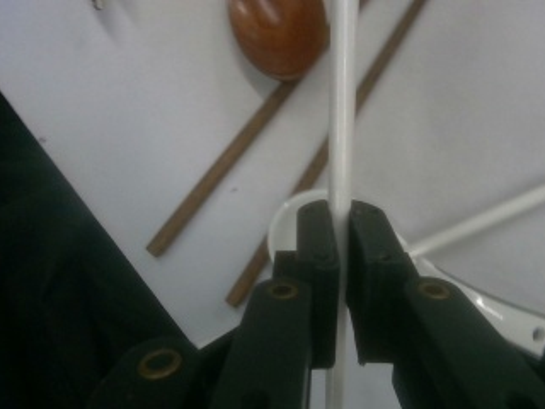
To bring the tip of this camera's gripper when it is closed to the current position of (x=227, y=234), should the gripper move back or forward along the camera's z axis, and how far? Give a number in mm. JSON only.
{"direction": "forward", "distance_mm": 55}

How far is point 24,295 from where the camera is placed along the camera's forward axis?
211 millimetres

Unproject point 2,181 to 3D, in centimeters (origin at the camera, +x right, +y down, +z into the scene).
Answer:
(-15.8, -1.3, 23.0)

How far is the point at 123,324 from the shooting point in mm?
207

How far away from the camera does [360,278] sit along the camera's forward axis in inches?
3.10

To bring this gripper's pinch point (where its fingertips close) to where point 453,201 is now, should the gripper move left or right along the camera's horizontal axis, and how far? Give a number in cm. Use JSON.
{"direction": "right", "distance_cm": 6.2}

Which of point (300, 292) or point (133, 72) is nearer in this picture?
point (300, 292)

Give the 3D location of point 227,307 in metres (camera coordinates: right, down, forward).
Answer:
(-0.019, 0.045, 0.164)

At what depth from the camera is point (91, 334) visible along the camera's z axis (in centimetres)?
20.6

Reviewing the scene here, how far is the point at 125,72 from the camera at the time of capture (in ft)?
0.579

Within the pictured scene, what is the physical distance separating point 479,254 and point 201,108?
0.140 m

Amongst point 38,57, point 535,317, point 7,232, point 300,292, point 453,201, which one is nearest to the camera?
point 300,292

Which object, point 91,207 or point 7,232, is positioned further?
point 7,232

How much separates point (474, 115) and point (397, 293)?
0.123 meters

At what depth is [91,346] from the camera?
8.04 inches

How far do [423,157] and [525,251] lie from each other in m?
0.060

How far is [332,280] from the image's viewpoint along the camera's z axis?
7.4cm

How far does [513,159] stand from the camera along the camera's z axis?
0.156m

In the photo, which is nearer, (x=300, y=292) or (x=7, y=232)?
(x=300, y=292)

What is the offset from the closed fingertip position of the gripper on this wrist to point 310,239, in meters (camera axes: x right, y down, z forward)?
(-0.010, -0.001, -0.027)

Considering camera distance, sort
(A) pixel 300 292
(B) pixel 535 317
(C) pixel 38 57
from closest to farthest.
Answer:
(A) pixel 300 292
(B) pixel 535 317
(C) pixel 38 57

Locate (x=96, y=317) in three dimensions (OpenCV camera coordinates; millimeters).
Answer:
(-95, 62, 208)

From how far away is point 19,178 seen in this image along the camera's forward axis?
230 mm

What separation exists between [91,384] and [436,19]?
250 mm

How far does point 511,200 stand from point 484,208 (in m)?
0.013

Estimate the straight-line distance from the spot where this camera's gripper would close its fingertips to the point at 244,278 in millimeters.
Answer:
63

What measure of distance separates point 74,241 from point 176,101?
10.4 cm
